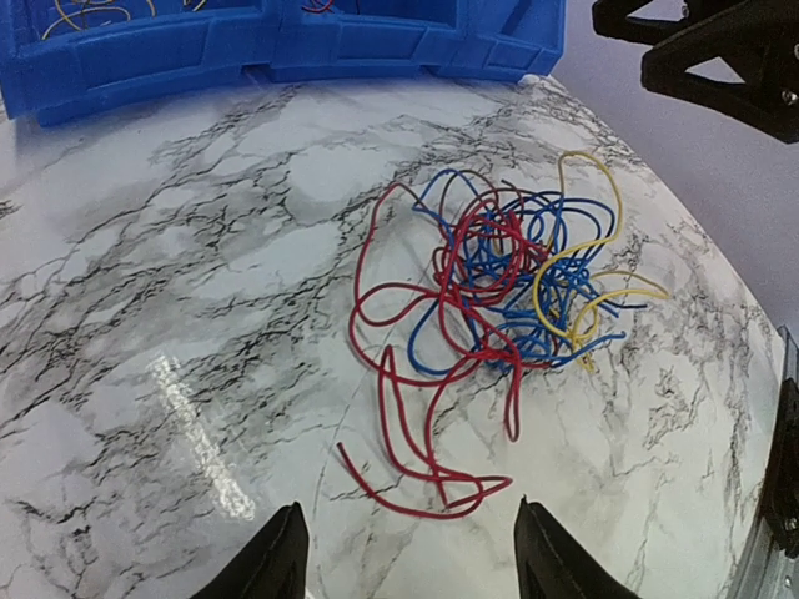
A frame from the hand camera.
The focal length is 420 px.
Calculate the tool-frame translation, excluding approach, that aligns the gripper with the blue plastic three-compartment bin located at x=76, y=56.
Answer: To center the blue plastic three-compartment bin located at x=76, y=56 on the tool axis, the gripper moves 157 mm to the left and 140 mm up.
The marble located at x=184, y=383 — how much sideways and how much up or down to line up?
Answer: The sideways and vertical offset from the gripper's axis to the marble located at x=184, y=383 is 81 mm to the left and 7 mm up.
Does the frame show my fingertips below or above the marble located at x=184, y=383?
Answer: In the frame, the fingertips are below the marble located at x=184, y=383.
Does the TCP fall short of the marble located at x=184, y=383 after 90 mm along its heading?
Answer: No
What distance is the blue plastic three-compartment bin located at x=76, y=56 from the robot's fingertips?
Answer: The straight-line distance between the gripper tips and the blue plastic three-compartment bin located at x=76, y=56 is 235 mm.
